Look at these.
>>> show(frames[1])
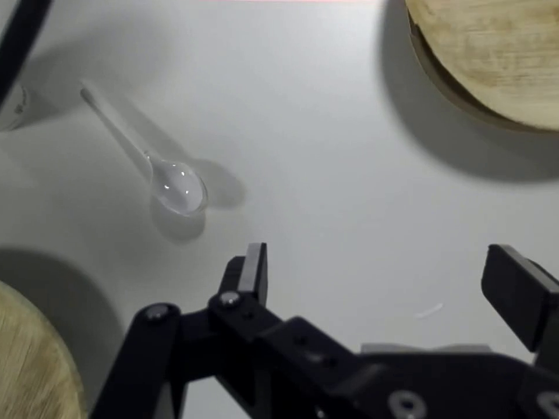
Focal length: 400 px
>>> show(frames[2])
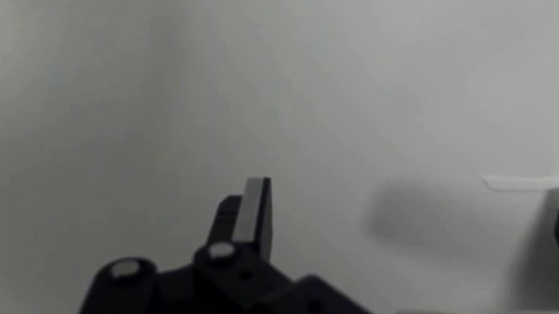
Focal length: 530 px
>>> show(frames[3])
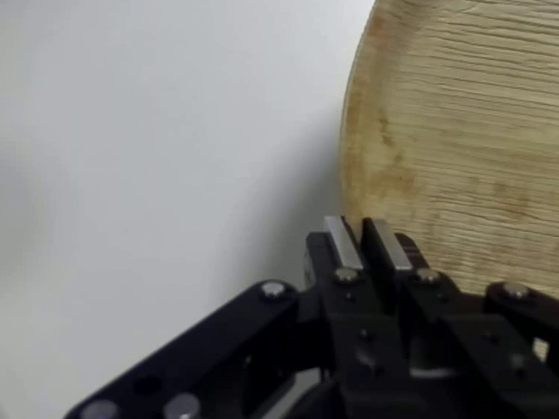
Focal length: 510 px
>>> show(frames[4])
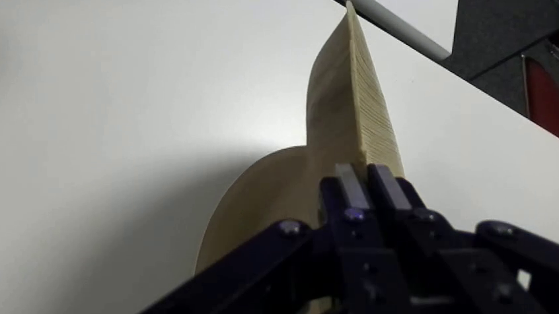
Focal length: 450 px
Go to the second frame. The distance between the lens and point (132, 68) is 7.7 inches.
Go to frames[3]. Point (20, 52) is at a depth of 10.4 inches.
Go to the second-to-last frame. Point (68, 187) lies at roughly 10.1 inches from the camera.
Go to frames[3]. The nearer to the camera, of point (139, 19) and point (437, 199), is point (437, 199).
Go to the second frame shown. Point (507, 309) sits 6.7 inches from the camera.
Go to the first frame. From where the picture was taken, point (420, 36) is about 12.5 inches away.
